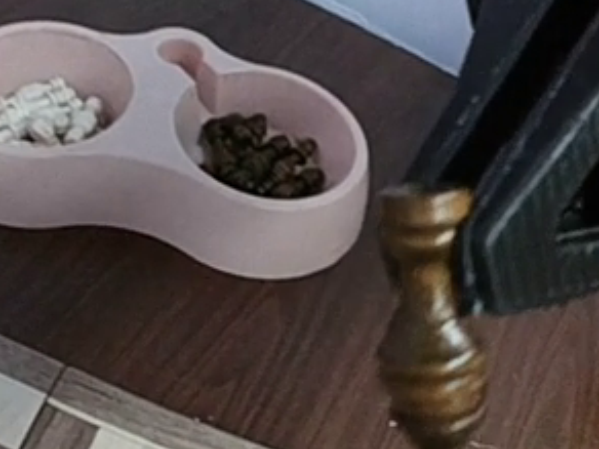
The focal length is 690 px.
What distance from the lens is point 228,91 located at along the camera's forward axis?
0.480m

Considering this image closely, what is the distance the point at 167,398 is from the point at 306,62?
0.341 m

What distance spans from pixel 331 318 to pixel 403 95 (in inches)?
10.10

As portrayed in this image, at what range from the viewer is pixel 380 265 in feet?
1.510

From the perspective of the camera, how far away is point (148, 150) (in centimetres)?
40.5

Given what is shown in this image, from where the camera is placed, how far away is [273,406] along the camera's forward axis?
1.227 ft

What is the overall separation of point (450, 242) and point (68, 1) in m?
0.561

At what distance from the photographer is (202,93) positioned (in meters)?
0.480

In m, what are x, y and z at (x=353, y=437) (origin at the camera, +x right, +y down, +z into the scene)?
(0.030, 0.119, 0.373)

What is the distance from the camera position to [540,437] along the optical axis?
15.70 inches

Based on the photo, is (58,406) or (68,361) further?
(68,361)

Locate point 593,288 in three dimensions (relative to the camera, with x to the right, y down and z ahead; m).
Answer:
(0.048, 0.011, 0.107)

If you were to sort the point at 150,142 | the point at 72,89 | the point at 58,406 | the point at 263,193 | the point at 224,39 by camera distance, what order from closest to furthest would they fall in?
the point at 58,406
the point at 150,142
the point at 263,193
the point at 72,89
the point at 224,39

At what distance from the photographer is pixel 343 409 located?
38.3 centimetres

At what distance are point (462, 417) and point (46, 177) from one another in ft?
1.127

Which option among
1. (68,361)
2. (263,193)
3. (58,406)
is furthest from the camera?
(263,193)

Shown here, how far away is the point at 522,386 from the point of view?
1.384 feet

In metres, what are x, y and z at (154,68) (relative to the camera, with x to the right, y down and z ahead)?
(-0.099, -0.105, 0.454)

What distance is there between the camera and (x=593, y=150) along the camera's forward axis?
10.1 cm

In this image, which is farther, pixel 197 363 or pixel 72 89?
pixel 72 89

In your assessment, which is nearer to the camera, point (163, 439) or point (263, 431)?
point (163, 439)

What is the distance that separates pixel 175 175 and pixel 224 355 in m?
0.108

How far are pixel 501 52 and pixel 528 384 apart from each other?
0.346m
